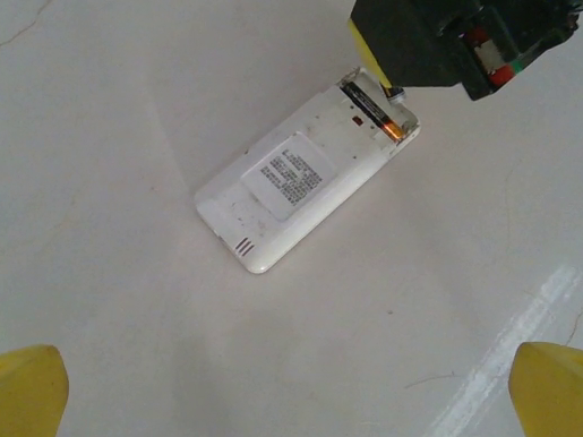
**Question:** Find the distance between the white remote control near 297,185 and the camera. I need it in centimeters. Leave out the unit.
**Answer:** 22.4

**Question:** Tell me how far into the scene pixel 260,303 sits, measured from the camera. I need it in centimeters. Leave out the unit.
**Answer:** 22.7

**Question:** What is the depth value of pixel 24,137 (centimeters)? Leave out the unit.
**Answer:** 23.9

